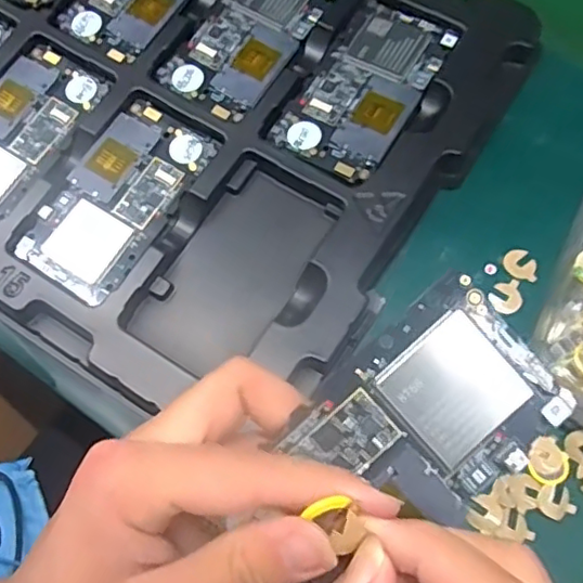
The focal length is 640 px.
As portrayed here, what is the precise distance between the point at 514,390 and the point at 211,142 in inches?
9.40

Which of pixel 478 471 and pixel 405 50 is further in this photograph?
pixel 405 50

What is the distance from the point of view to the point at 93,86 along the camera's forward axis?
1.324 ft

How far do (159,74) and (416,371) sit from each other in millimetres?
276

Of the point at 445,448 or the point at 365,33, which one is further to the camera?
the point at 365,33

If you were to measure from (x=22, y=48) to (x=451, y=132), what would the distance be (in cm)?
28.1

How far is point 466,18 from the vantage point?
422mm

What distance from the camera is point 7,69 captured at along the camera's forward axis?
0.41m

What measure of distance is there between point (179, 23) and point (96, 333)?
21.9 cm

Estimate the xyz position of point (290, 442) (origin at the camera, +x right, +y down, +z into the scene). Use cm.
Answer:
(-0.2, 5.3, 22.3)

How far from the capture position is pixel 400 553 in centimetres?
19.2

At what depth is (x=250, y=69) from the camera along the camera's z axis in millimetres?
409

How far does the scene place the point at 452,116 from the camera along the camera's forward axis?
15.50 inches

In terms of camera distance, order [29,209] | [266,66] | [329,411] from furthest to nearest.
[266,66], [29,209], [329,411]

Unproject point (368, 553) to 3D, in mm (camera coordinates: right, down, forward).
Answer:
(23, 81, 198)

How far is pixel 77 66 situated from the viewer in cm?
40.9

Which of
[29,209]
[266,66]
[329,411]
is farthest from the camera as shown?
[266,66]

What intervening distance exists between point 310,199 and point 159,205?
9.0 cm

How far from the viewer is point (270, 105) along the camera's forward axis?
0.40m

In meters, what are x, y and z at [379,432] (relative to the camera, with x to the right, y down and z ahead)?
(0.030, 0.050, 0.228)

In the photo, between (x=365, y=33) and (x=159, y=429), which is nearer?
(x=159, y=429)

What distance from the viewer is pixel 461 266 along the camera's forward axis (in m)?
0.38

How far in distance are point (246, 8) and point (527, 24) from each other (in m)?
0.18
